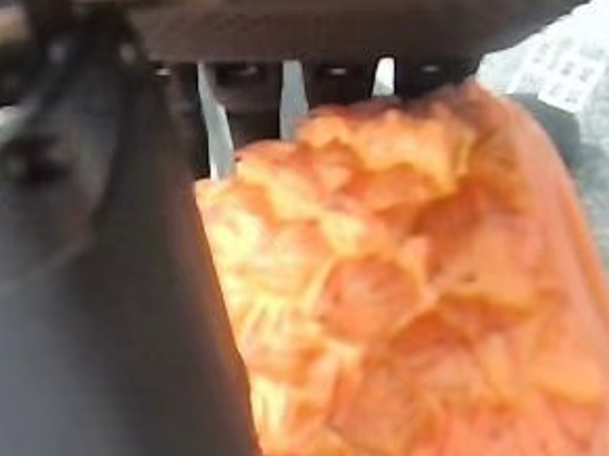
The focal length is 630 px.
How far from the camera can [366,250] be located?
0.335 feet

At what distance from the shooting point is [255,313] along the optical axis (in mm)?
102

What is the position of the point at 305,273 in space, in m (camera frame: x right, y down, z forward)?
(0.000, 0.007, 0.101)

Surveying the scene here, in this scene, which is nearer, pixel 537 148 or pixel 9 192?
pixel 9 192

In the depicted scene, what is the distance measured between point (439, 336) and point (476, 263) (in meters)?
0.014

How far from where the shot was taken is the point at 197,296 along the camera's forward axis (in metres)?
0.061

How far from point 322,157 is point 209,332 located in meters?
0.054

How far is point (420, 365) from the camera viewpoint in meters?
0.101

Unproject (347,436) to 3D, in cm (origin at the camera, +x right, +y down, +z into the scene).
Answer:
(0.7, 3.2, 9.8)

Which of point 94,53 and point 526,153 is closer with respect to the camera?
point 94,53

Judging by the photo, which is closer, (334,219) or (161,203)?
(161,203)

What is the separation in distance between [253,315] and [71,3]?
6.3 cm

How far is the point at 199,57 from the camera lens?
0.080 m

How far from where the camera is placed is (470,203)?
0.353 feet

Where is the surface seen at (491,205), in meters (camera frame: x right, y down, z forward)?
(0.032, -0.004, 0.109)

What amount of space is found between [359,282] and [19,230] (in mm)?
63

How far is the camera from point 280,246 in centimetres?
10.4

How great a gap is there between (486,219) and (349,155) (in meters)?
0.026

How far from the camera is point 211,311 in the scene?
6.5 cm

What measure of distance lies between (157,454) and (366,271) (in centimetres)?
5.0

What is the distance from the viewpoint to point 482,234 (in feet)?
0.349
